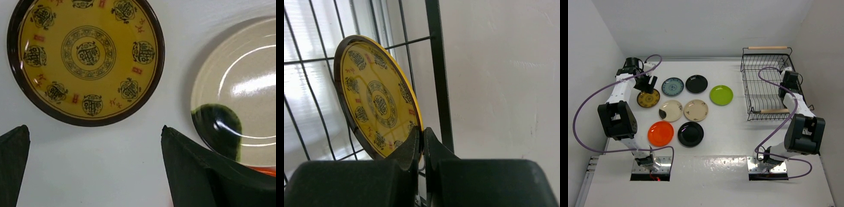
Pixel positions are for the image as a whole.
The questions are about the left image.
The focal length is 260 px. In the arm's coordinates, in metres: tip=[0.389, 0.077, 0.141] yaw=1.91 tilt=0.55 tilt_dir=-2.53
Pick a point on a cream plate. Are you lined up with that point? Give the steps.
Cream plate: pixel (258, 89)
Where the gripper would land: (119, 76)
Error right in the image ≈ 0.135 m
Error up in the image ≈ -0.011 m
Image right, in the arm's axes = (cos(yaw), sin(yaw)) = (cos(1.91), sin(1.91)) = (-0.333, 0.943)
Image up, in the arm's axes = (-sin(yaw), cos(yaw)) = (-0.943, -0.333)
Move = error right × image right + error up × image up = 0.135 × (-0.333, 0.943) + (-0.011) × (-0.943, -0.333) = (-0.035, 0.131) m
Target = tip + move = (0.389, 0.077) + (-0.035, 0.131) = (0.354, 0.208) m
Distance to move = √((-0.035)² + 0.131²) = 0.136 m
Lined up (within 0.02 m)? 0.136 ≥ 0.02, so no
